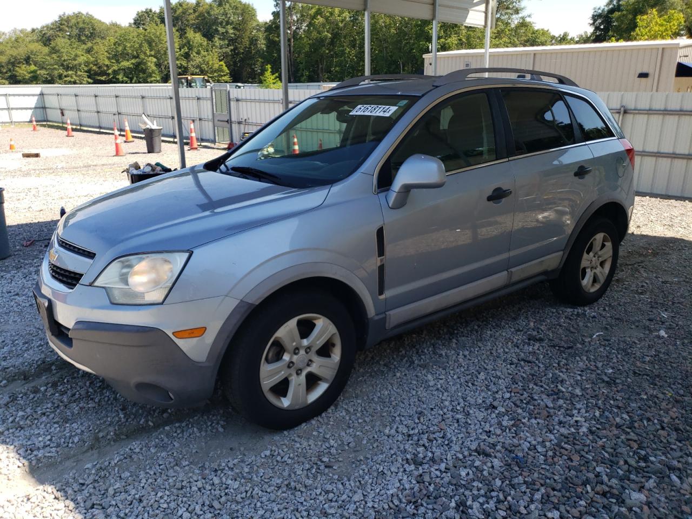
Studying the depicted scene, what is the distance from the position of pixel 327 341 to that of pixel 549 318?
241cm

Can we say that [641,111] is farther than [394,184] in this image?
Yes

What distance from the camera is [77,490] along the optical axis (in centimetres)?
286

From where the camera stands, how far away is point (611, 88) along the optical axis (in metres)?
20.1

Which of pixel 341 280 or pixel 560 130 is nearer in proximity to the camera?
pixel 341 280

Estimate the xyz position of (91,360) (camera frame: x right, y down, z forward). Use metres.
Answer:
(-1.28, 0.51, 2.96)

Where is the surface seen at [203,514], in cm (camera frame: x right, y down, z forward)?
(-66, 117, 271)

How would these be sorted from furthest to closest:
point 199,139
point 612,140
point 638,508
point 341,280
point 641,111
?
point 199,139, point 641,111, point 612,140, point 341,280, point 638,508

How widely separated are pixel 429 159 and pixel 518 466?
1.70 meters

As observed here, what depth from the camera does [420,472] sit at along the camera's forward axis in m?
2.97

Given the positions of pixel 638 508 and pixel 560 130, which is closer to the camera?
pixel 638 508

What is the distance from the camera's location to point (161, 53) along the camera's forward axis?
7738cm

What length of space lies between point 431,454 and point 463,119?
2.19 meters

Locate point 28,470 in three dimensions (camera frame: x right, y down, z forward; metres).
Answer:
(-1.63, 1.08, 3.04)

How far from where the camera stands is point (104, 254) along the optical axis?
2955mm

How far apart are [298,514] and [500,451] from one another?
114 cm

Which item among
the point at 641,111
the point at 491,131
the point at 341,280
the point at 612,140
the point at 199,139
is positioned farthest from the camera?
the point at 199,139

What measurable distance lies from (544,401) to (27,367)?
3.49m

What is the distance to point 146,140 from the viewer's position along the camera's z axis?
17.9 meters

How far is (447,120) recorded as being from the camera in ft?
12.7

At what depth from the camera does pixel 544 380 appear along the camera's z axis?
389 cm

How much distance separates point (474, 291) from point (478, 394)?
738 mm

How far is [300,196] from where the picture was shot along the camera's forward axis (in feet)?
10.8
